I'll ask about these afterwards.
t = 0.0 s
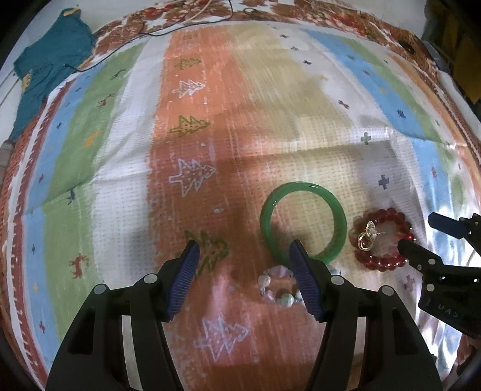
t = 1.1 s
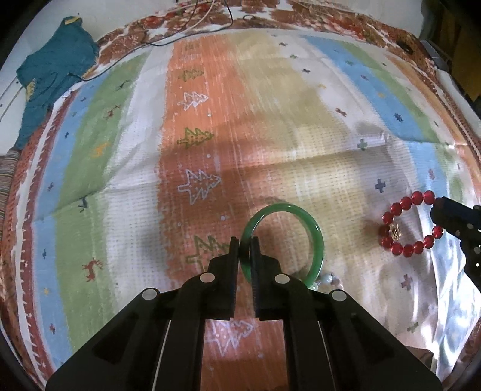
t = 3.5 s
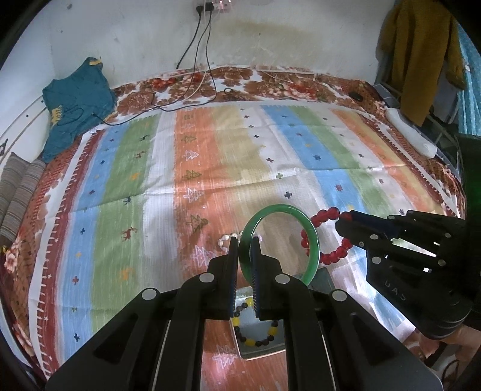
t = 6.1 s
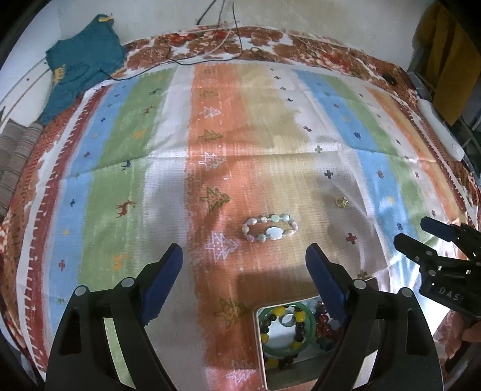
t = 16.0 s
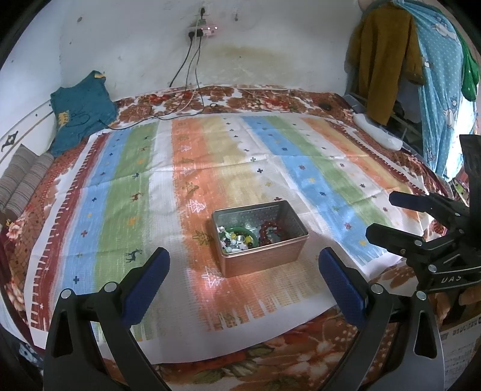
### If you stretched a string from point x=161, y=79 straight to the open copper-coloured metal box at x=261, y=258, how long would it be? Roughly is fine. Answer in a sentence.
Taking depth into account, point x=161, y=79 and the open copper-coloured metal box at x=261, y=258 are 45 inches apart.

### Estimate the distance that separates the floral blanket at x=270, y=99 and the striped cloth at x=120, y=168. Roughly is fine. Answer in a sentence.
The Euclidean distance from the floral blanket at x=270, y=99 to the striped cloth at x=120, y=168 measures 36 inches.

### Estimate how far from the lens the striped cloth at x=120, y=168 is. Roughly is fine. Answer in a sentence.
The striped cloth at x=120, y=168 is at a depth of 18 inches.

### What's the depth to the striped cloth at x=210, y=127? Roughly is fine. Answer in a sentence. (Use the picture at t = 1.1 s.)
The distance between the lens and the striped cloth at x=210, y=127 is 8 inches.

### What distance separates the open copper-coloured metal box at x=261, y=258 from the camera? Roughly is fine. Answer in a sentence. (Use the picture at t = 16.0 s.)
From where the picture was taken, the open copper-coloured metal box at x=261, y=258 is about 11 inches away.

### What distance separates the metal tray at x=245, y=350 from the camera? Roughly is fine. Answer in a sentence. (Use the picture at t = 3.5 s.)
In camera coordinates, the metal tray at x=245, y=350 has a depth of 8 inches.

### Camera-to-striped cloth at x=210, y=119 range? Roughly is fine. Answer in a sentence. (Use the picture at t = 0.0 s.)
The range from the camera to the striped cloth at x=210, y=119 is 7 inches.

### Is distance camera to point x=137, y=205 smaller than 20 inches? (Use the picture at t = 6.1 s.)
yes

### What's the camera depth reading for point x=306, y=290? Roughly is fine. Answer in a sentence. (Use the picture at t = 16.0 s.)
The camera sees point x=306, y=290 at a depth of 10 inches.

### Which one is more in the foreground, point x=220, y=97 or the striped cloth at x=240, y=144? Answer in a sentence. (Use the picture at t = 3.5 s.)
Out of point x=220, y=97 and the striped cloth at x=240, y=144, closest to the camera is the striped cloth at x=240, y=144.

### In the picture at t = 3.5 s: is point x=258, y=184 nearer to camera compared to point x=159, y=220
no

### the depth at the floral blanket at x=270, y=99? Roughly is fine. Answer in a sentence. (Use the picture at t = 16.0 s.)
The camera sees the floral blanket at x=270, y=99 at a depth of 39 inches.

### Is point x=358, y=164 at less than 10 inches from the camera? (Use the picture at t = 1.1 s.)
yes

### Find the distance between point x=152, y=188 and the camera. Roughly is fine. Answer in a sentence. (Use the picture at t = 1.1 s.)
In camera coordinates, point x=152, y=188 has a depth of 7 inches.

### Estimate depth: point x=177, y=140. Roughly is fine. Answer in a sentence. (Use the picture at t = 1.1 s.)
From the look of it, point x=177, y=140 is 8 inches from the camera.

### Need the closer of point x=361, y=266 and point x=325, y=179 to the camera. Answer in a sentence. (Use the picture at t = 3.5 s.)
Of point x=361, y=266 and point x=325, y=179, nearest the camera position is point x=361, y=266.

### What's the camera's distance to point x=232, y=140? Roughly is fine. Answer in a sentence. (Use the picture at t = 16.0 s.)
Point x=232, y=140 lies at roughly 24 inches from the camera.

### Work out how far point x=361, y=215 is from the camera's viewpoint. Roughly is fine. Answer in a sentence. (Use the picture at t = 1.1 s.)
Point x=361, y=215 lies at roughly 6 inches from the camera.

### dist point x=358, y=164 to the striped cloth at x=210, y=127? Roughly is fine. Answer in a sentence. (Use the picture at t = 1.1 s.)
The 3D distance between point x=358, y=164 and the striped cloth at x=210, y=127 comes to 7 inches.

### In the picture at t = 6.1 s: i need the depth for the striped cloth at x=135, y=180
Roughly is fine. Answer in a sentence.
Looking through the camera, the striped cloth at x=135, y=180 is about 10 inches away.

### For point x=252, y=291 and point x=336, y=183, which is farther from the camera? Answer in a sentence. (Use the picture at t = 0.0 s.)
Between point x=336, y=183 and point x=252, y=291, the one that lies farther from the camera is point x=336, y=183.

